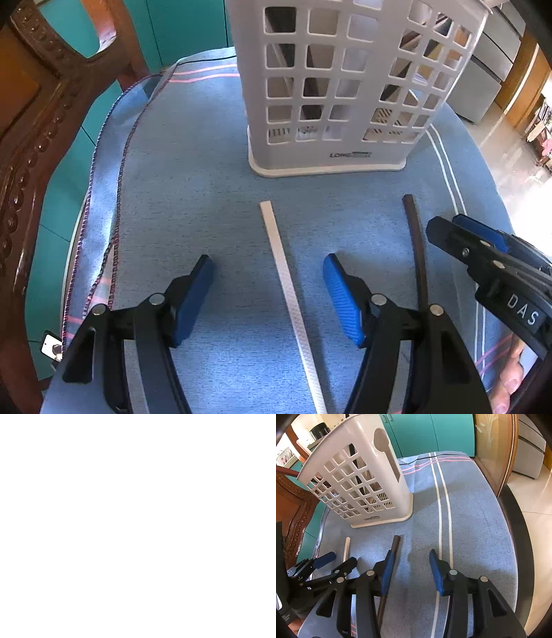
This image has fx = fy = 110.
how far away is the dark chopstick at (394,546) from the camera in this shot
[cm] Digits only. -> 13.8
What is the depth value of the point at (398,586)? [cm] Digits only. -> 11.5
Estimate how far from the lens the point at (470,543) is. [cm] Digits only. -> 11.3
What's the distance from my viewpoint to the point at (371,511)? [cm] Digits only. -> 15.3
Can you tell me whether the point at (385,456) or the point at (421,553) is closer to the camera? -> point at (385,456)
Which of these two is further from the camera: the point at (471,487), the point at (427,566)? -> point at (471,487)
